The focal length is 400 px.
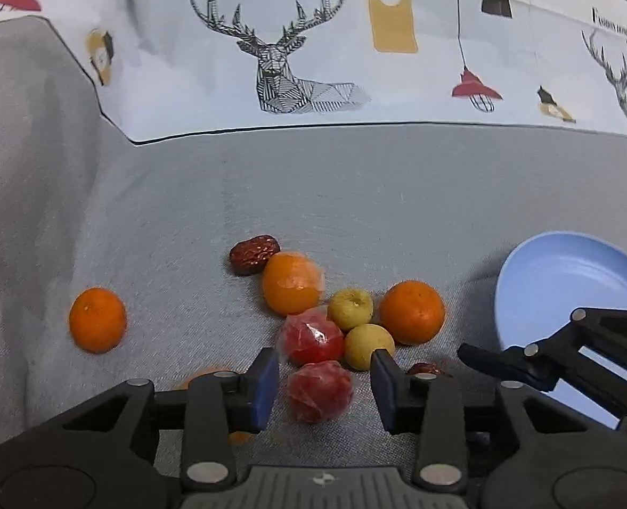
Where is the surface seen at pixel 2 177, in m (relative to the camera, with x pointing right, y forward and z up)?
(-0.171, 0.165, 0.043)

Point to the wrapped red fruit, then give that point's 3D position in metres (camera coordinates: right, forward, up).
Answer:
(319,391), at (0.002, 0.179, -0.064)

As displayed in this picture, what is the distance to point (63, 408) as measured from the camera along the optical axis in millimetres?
178

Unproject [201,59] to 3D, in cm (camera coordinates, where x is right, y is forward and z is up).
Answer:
(-13.3, 41.6, 22.9)

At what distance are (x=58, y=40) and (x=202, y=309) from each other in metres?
0.245

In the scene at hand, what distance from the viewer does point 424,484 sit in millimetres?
57

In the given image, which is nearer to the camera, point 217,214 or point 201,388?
point 201,388

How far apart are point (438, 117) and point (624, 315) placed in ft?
1.121

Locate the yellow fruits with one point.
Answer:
[368, 346]

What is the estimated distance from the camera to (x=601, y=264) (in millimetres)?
265

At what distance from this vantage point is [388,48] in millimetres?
444

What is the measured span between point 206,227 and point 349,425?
17.1 centimetres

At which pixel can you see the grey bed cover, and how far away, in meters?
(391, 199), 0.319 meters

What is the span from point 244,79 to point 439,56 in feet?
0.828

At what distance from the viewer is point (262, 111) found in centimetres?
39.7

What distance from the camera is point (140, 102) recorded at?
378mm

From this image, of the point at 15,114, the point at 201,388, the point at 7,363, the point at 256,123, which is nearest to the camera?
the point at 201,388

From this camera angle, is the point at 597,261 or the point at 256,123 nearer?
the point at 597,261

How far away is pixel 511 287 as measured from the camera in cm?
24.1

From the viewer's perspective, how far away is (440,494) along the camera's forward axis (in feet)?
0.179
